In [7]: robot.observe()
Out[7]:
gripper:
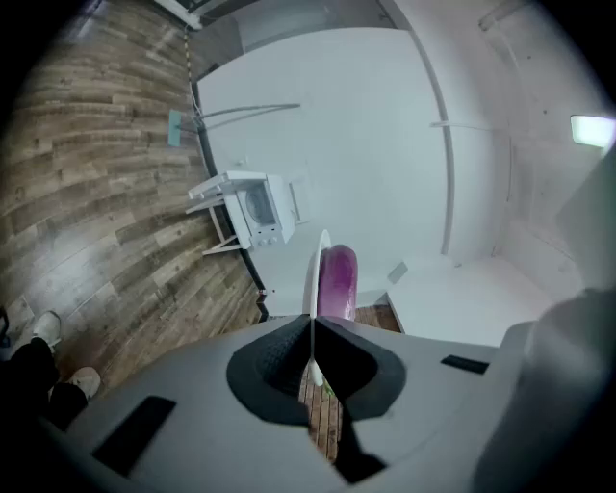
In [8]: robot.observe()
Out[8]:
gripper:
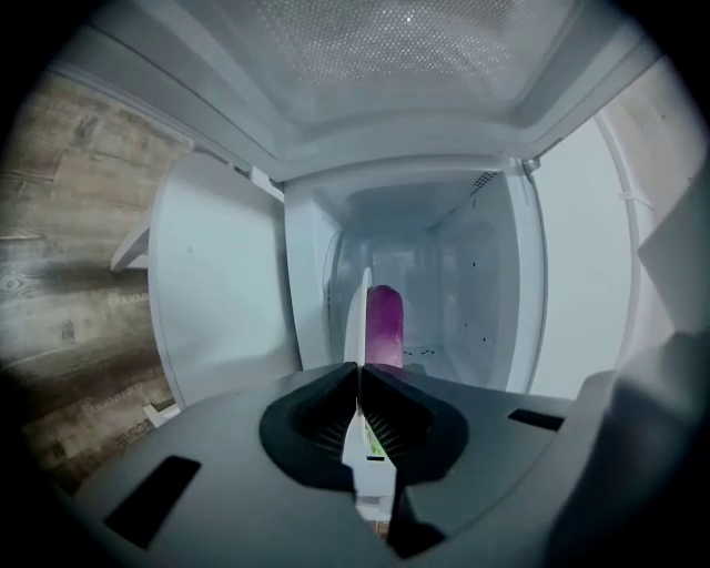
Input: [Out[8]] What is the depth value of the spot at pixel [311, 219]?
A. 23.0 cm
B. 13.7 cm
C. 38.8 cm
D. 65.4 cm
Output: B. 13.7 cm
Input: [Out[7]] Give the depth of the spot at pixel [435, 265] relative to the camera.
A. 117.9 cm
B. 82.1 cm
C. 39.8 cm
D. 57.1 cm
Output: A. 117.9 cm
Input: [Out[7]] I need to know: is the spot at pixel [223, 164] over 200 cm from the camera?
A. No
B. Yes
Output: A. No
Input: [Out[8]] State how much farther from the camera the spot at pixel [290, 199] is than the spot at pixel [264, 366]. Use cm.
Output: 2.2 cm
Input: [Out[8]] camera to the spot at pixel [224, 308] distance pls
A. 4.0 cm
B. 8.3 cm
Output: B. 8.3 cm
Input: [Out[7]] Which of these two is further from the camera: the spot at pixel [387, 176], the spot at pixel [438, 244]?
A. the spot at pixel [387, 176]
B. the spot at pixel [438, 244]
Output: B. the spot at pixel [438, 244]
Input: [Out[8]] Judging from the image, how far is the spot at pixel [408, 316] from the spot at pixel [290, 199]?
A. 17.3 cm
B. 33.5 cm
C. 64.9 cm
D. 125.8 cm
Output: B. 33.5 cm
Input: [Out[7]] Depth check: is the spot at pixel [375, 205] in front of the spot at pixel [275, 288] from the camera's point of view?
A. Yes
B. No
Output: A. Yes
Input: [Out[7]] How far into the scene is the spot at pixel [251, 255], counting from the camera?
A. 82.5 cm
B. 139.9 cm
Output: B. 139.9 cm
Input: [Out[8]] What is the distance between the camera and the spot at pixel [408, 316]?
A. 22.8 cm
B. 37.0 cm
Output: B. 37.0 cm
